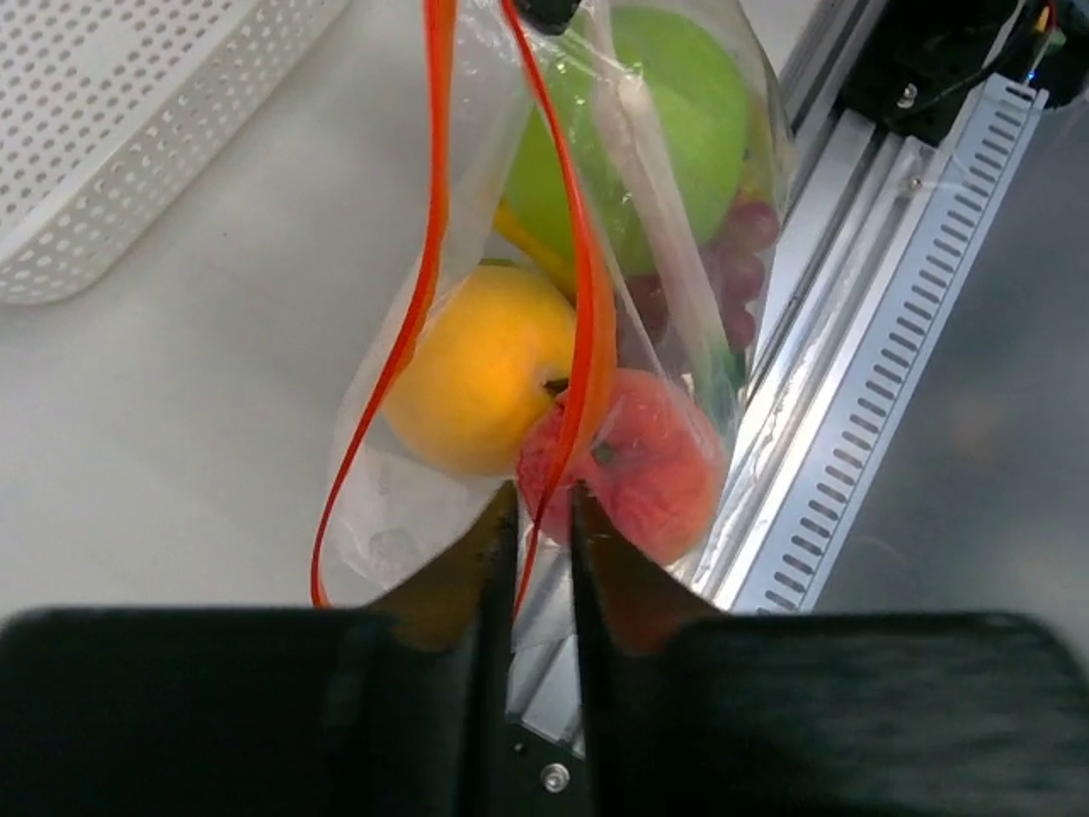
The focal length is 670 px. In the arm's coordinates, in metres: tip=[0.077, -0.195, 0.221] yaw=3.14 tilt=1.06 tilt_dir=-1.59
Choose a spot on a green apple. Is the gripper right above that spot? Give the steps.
Green apple: pixel (693, 80)
Where the gripper would land: (533, 518)
Gap right in the image ≈ 0.046 m
Gap up in the image ≈ 0.122 m
Image right, in the arm's axes = (cos(yaw), sin(yaw)) = (cos(3.14), sin(3.14)) = (-1.000, 0.002)
Image up, in the arm's axes = (-sin(yaw), cos(yaw)) = (-0.002, -1.000)
Move = gap right × image right + gap up × image up = 0.046 × (-1.000, 0.002) + 0.122 × (-0.002, -1.000) = (-0.046, -0.122) m
Target = tip + move = (0.077, -0.195) + (-0.046, -0.122) = (0.031, -0.317) m
Length of the move = √((-0.046)² + (-0.122)²) = 0.130 m
Lined up (within 0.02 m)? 0.130 ≥ 0.02, so no
